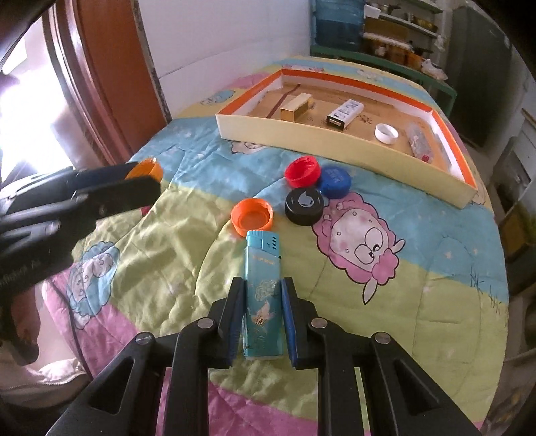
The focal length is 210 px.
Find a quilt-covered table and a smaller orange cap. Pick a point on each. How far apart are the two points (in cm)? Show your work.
Quilt-covered table: at (436, 274), depth ≈ 12.0 cm
Smaller orange cap: at (252, 218), depth ≈ 15.6 cm
Offset across the image ≈ 15.2 cm
Depth offset = 15.6 − 12.0 = 3.6 cm
Total distance = √(offset across the image² + depth offset²) = √(15.2² + 3.6²) = 15.6 cm
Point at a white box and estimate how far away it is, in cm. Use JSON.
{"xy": [345, 113], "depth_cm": 22.1}
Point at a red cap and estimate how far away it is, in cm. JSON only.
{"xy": [302, 172], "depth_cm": 17.5}
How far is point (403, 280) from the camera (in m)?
0.12
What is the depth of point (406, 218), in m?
0.15
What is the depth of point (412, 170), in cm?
15.5
